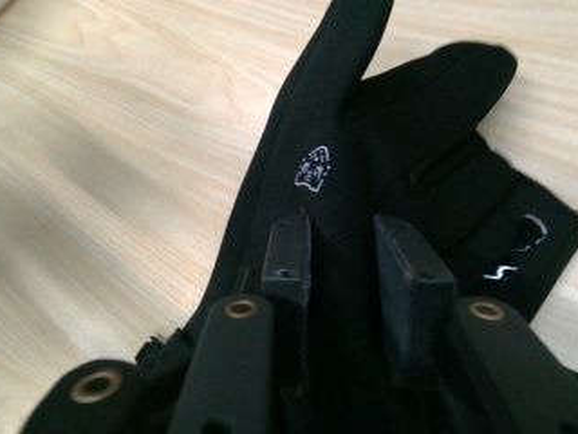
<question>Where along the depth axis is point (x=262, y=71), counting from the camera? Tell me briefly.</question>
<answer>207 mm from the camera.</answer>
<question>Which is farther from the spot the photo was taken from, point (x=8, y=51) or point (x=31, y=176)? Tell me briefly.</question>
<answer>I think point (x=8, y=51).</answer>
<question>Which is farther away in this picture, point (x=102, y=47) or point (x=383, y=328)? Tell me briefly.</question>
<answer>Point (x=102, y=47), it's more distant.</answer>
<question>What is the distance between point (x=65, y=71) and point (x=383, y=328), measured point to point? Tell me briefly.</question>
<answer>That's roughly 265 mm.</answer>
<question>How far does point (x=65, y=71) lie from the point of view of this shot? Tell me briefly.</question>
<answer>The camera is 255 mm from point (x=65, y=71).</answer>
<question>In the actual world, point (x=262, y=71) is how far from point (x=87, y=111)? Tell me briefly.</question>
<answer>That's roughly 109 mm.</answer>
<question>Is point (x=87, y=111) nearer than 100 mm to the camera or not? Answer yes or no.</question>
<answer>No.</answer>
